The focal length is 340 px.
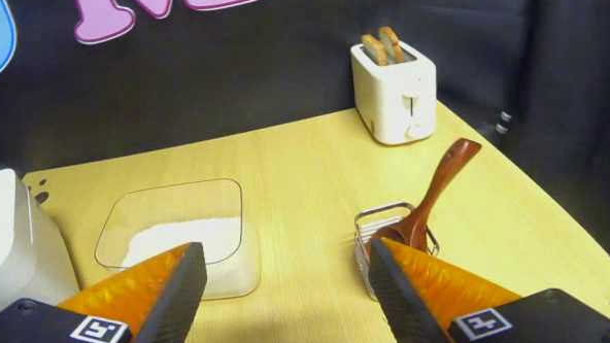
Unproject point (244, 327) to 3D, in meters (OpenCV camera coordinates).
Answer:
(-0.069, 0.230, 0.374)

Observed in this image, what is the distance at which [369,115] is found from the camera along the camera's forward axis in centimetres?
65.0

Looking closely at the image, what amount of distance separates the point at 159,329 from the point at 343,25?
64.8 centimetres

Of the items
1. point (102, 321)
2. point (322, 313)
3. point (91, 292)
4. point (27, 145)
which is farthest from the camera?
point (27, 145)

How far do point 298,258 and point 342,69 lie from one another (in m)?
0.46

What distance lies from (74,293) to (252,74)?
21.84 inches

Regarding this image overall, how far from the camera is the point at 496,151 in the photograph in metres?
0.55

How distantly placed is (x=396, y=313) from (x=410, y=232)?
0.23m

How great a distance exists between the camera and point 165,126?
2.196 feet

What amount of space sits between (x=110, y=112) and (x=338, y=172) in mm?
487

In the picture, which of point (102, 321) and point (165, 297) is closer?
point (102, 321)

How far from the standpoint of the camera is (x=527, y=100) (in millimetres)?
672

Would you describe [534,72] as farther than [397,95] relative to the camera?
Yes

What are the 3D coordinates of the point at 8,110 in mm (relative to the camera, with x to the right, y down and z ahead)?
(-621, -106, 473)

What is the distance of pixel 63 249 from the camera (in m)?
0.42

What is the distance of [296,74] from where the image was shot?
2.149ft

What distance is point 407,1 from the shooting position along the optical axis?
0.58m

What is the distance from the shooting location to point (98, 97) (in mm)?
552

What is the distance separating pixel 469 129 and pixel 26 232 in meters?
0.78

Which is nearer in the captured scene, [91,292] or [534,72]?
[91,292]

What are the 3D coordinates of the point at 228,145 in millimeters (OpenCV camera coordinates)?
(-172, -63, 721)

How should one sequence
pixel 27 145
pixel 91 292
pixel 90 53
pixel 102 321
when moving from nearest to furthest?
pixel 102 321
pixel 91 292
pixel 90 53
pixel 27 145

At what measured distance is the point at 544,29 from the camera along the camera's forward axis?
0.54m
